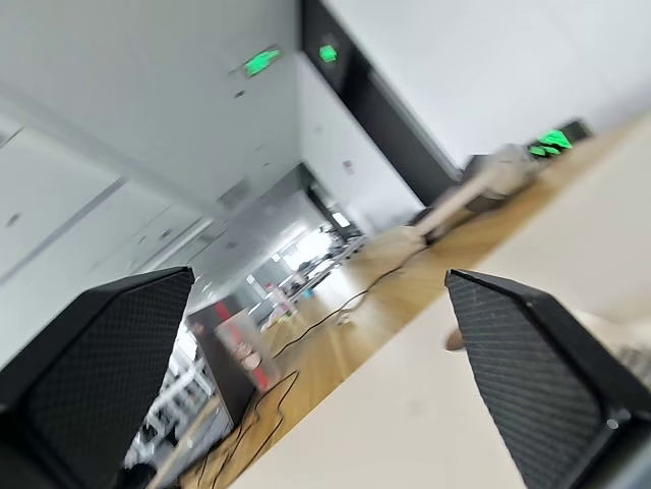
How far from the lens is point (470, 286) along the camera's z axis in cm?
8.3

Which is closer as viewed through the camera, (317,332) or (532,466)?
(532,466)

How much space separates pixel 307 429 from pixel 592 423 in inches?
15.12

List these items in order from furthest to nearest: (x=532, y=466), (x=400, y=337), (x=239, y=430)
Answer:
(x=239, y=430) → (x=400, y=337) → (x=532, y=466)

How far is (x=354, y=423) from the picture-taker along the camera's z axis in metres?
0.32

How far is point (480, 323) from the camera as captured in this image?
80 mm

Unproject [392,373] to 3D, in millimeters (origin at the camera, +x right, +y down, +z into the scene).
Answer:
(74, 126, 345)

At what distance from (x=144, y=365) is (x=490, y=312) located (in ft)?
0.27

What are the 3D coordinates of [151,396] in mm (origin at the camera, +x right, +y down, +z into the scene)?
(-42, 33, 74)

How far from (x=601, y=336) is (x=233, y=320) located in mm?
633

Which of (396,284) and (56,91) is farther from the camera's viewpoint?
(56,91)

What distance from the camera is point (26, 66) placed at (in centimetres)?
151.8

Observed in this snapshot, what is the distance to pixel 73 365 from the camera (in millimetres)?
54

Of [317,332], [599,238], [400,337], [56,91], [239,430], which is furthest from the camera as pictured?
[56,91]

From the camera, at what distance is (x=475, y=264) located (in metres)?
0.45

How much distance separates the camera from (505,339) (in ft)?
0.23

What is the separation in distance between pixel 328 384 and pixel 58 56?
2208 millimetres

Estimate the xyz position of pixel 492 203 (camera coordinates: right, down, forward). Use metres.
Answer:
(0.328, -0.113, 0.608)

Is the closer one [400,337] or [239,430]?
[400,337]

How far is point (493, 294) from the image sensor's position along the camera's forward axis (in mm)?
72

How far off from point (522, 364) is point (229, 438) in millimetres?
652

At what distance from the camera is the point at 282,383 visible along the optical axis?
65.8cm
